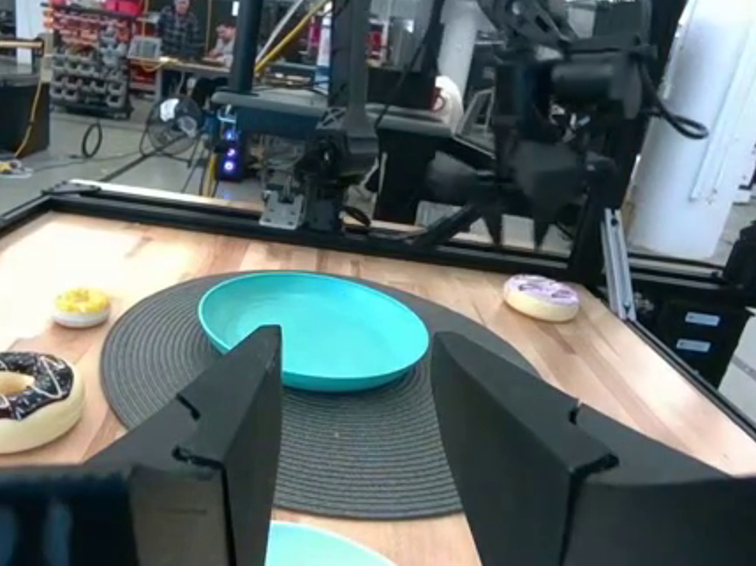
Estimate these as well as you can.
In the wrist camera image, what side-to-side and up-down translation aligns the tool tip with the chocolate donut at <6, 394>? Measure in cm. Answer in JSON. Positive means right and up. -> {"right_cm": -19.1, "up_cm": -13.3}
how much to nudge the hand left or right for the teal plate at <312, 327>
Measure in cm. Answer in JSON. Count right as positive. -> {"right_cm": -1.2}
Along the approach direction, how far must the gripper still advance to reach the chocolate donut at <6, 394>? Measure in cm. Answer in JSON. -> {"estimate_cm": 18.7}
